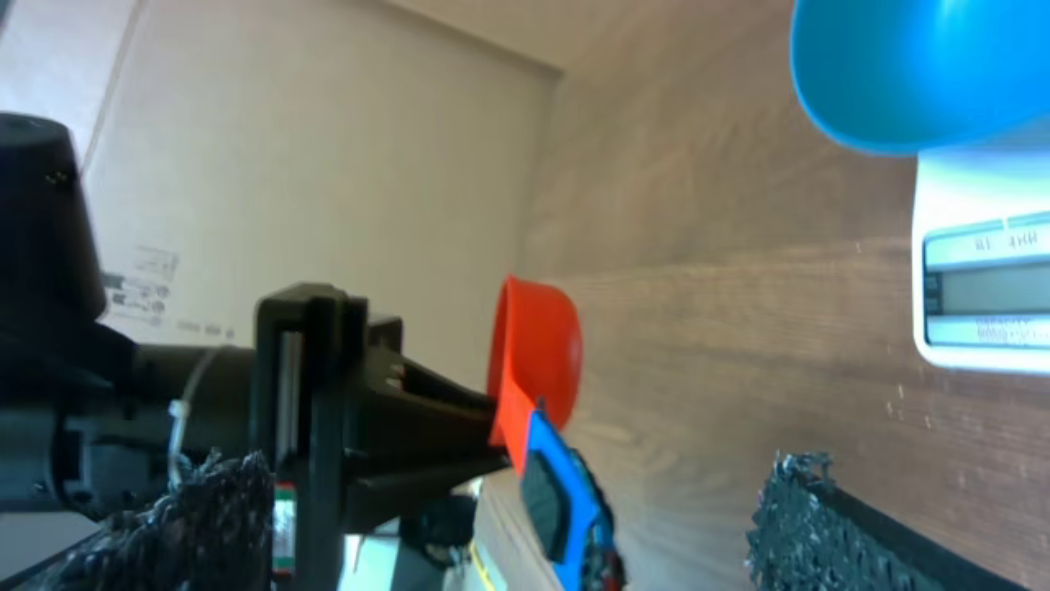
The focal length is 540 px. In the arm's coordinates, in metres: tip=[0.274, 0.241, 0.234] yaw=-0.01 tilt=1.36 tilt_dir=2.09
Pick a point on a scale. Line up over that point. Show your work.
Scale: pixel (981, 181)
Going straight down, the gripper lands at: (587, 496)
Offset right in the picture ~ 0.011 m
Offset up in the picture ~ 0.152 m
Picture right, in the arm's axes = (cos(yaw), sin(yaw)) = (cos(-0.01), sin(-0.01)) = (1.000, -0.010)
Picture up, in the arm's axes = (-sin(yaw), cos(yaw)) = (0.010, 1.000)
Move = offset right * picture right + offset up * picture up = 0.011 * (1.000, -0.010) + 0.152 * (0.010, 1.000) = (0.013, 0.152) m
Target = tip + move = (0.274, 0.241) + (0.013, 0.152) = (0.287, 0.393) m
Length of the move = sqrt(0.013**2 + 0.152**2) = 0.153 m
Lined up before moving (within 0.02 m)? 0.153 >= 0.02, so no
